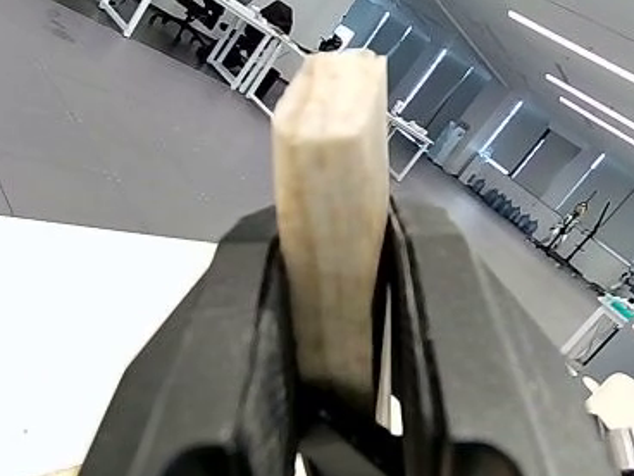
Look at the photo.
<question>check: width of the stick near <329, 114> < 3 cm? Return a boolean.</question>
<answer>True</answer>
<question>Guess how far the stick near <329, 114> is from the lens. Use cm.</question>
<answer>Estimated at 6.8 cm.</answer>
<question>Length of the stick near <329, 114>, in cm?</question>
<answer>It measures roughly 5.2 cm.</answer>
